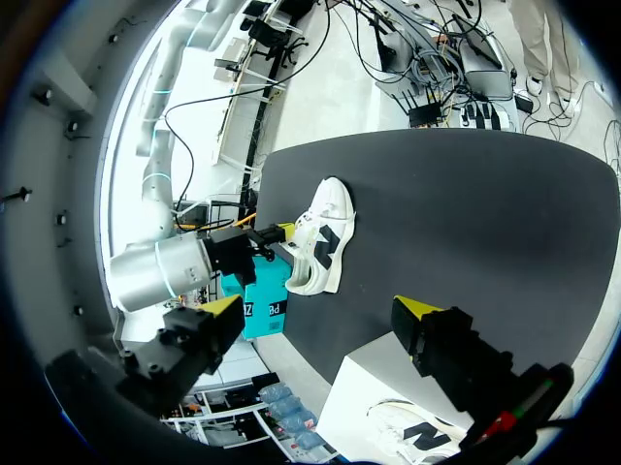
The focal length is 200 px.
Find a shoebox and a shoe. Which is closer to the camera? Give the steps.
Shoebox: at (369, 387), depth: about 22.3 cm
Shoe: at (320, 242), depth: about 45.3 cm
Depths: 22.3 < 45.3
Closer to the camera: shoebox
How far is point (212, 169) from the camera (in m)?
2.87
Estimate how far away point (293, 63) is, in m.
2.46
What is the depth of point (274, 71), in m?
2.95
